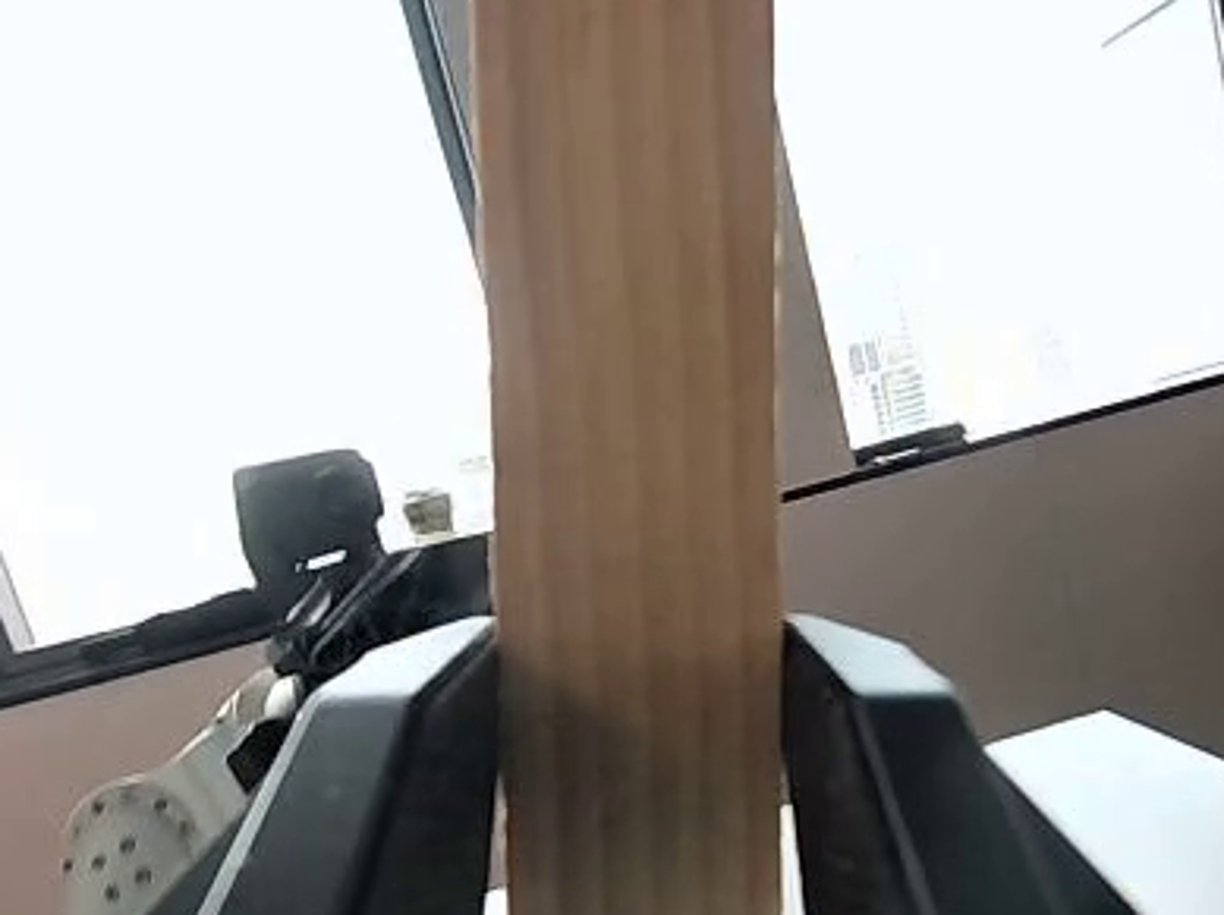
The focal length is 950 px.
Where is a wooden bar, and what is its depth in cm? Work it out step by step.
Position in the image: (624, 249)
Endpoints: (491, 419), (774, 416)
Apparent span = sqrt((774 - 491)^2 + (419 - 416)^2) = 283 px
Actual span: about 2.8 cm
Depth = focal length * actual span / apparent span = 950 * 2.8 / 283 = 9.4 cm
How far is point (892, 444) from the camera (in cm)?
155.3
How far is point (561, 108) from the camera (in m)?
0.09
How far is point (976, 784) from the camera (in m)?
0.07
